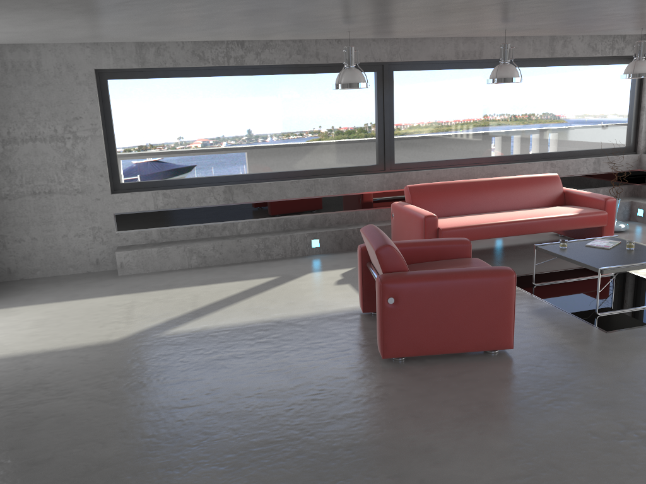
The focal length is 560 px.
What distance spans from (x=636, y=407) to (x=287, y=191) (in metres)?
5.00

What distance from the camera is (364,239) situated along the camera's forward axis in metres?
4.78

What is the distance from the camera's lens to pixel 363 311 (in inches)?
203

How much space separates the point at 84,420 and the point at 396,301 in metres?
2.25

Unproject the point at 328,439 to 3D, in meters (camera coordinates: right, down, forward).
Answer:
(0.03, 1.16, 3.29)

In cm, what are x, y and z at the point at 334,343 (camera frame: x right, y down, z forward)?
(10, 84, 462)

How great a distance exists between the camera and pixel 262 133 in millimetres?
7400

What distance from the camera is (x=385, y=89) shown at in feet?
25.0

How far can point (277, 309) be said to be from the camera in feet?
18.0

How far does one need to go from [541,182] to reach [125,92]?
551cm

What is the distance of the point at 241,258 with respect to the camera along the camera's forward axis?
7219 millimetres

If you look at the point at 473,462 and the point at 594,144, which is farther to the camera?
the point at 594,144

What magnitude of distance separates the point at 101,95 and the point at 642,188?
26.4ft

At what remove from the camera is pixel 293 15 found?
4.55m

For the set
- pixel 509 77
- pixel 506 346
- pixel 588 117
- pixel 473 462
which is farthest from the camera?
pixel 588 117

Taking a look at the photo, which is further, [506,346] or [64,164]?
[64,164]

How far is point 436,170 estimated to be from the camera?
799 centimetres

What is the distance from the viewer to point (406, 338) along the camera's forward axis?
417 cm

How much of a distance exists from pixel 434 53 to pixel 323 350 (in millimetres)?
4871

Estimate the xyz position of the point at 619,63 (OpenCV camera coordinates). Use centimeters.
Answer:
(449, -271, 847)

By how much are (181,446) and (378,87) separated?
18.6 ft

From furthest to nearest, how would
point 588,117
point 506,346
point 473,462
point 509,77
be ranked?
point 588,117 > point 509,77 > point 506,346 > point 473,462

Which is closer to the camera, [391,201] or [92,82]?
[92,82]
